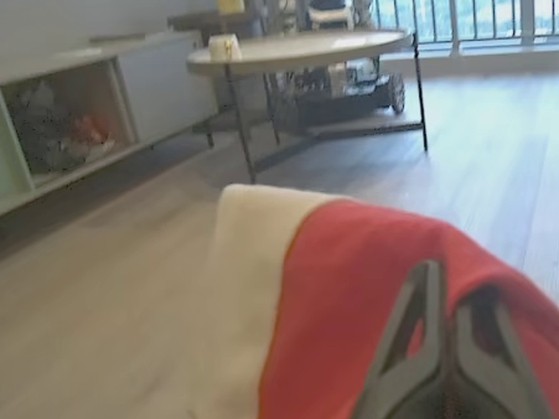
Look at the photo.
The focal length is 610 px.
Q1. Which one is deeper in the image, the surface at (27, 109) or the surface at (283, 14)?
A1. The surface at (283, 14)

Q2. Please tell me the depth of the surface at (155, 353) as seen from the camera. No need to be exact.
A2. 1.4 m

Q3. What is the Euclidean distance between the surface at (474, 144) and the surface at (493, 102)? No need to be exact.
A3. 0.6 m

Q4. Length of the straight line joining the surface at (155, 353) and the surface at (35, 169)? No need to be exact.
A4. 1.1 m

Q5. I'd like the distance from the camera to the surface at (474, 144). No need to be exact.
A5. 2.2 m

